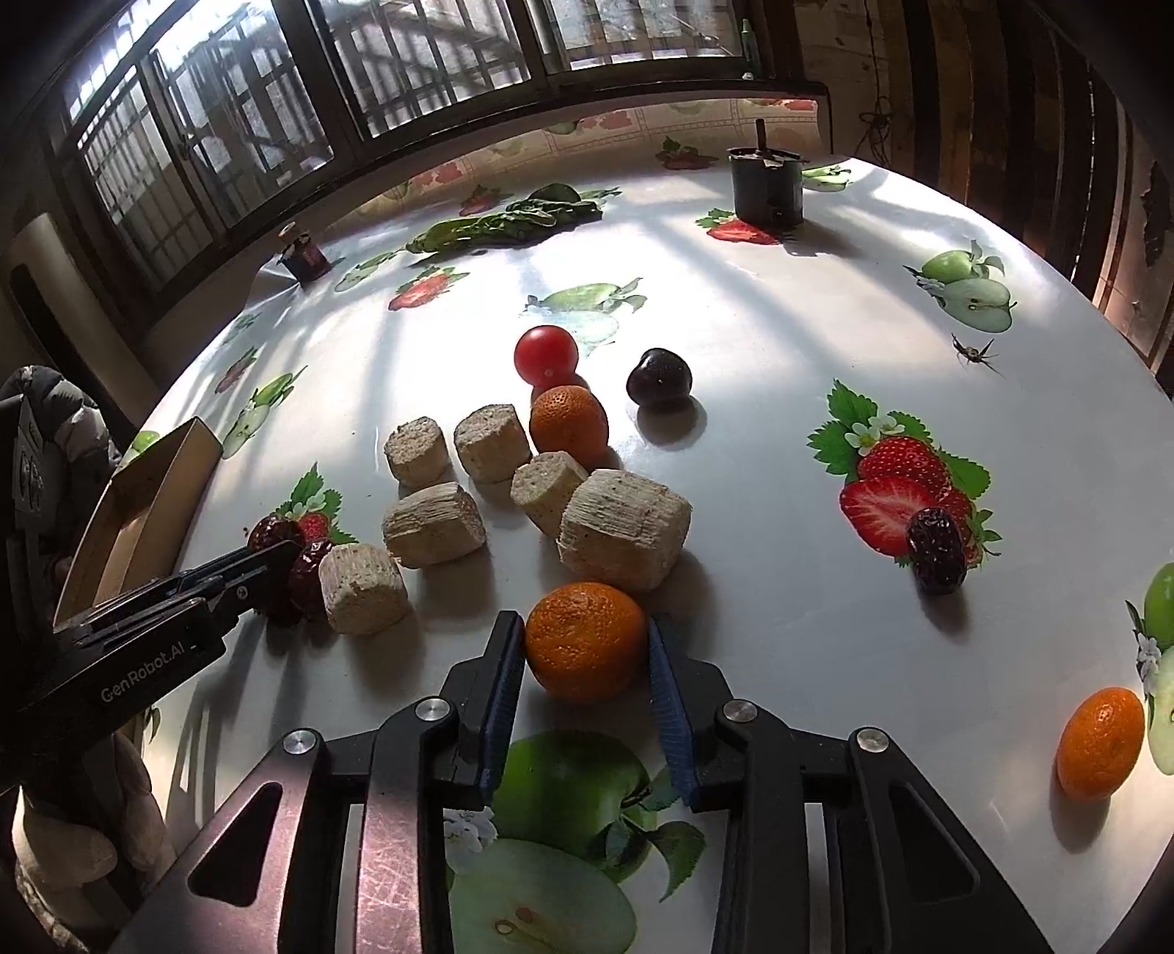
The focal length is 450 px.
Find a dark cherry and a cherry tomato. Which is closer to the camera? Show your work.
Dark cherry: at (658, 376), depth ≈ 15.9 cm
Cherry tomato: at (545, 354), depth ≈ 18.0 cm
Depths: 15.9 < 18.0
Answer: dark cherry
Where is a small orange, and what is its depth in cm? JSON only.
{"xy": [585, 641], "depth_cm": 10.2}
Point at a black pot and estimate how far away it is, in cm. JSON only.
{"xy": [767, 183], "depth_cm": 23.8}
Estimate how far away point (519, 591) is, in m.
0.14
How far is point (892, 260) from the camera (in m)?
0.21
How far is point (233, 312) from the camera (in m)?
1.13
